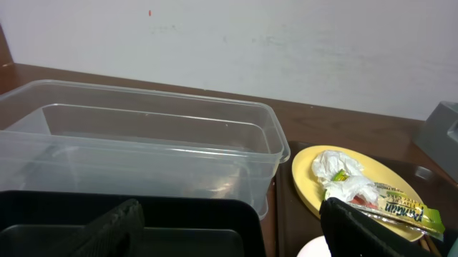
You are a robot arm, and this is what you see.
Question: Along the approach direction, how far must the gripper still advance to reach the round yellow plate at (377, 172)? [centimeters] Leave out the unit.
Answer: 24.4

Question: Left or right of the gripper: the round yellow plate at (377, 172)?
Answer: right

